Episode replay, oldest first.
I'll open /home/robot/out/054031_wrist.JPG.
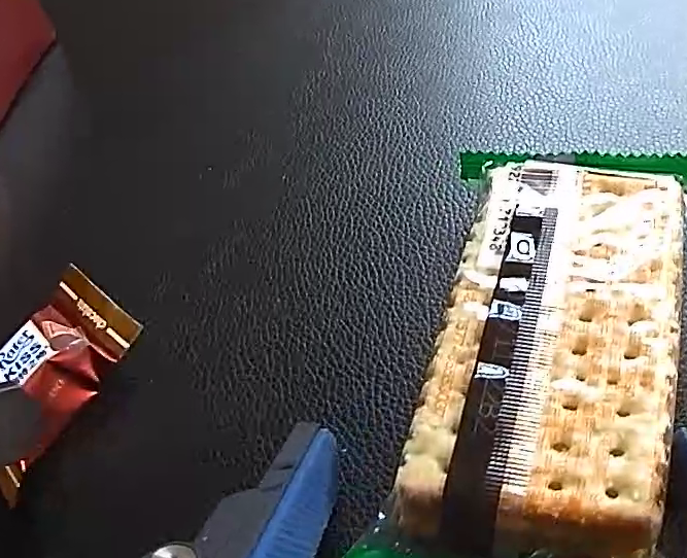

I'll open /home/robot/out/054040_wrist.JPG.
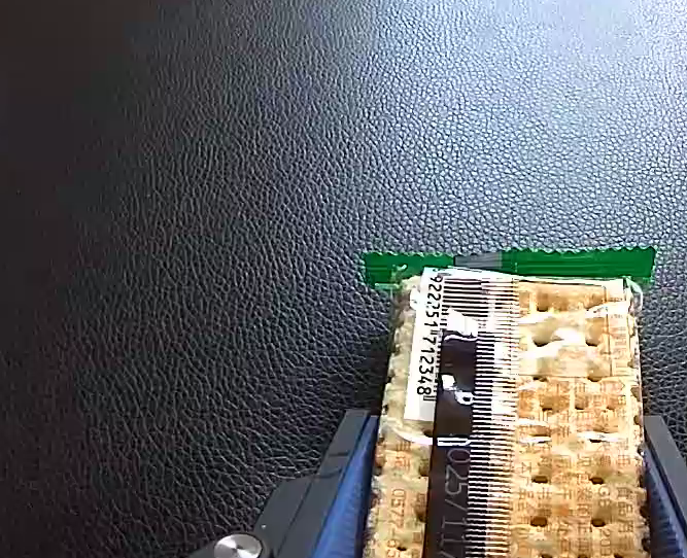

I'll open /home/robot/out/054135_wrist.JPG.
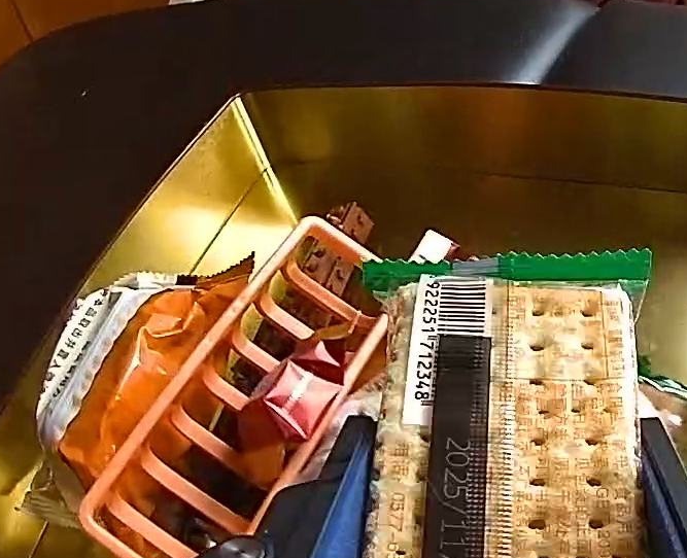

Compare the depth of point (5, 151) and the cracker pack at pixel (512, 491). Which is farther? The more distant is point (5, 151).
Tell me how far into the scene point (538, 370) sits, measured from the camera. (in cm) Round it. Somewhere near 11 centimetres.
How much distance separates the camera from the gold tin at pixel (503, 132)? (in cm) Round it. The gold tin at pixel (503, 132) sits about 28 centimetres away.
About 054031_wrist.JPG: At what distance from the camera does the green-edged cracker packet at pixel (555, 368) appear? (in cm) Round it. Roughly 11 centimetres.
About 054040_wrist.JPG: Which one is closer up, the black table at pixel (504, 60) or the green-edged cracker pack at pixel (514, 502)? The nearer one is the green-edged cracker pack.
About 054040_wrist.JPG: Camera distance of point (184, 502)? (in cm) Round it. 13 centimetres, roughly.
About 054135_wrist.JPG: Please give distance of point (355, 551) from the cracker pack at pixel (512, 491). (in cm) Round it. approx 3 centimetres
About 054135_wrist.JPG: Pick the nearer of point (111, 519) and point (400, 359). Going with point (400, 359).
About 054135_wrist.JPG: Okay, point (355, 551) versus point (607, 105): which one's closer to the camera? I'd say point (355, 551).
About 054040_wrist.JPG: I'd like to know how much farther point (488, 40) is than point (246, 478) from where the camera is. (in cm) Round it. Point (488, 40) is farther by 8 centimetres.
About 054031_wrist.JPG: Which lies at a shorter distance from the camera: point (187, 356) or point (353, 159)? Point (187, 356) is closest.
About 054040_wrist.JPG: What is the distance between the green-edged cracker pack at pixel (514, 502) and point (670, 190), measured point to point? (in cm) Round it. I'd say 11 centimetres.
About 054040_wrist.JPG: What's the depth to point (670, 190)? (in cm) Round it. Close to 16 centimetres.
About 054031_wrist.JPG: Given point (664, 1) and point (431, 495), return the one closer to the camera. Point (431, 495), it seems.
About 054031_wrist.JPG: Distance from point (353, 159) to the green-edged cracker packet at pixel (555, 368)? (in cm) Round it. It comes to 11 centimetres.
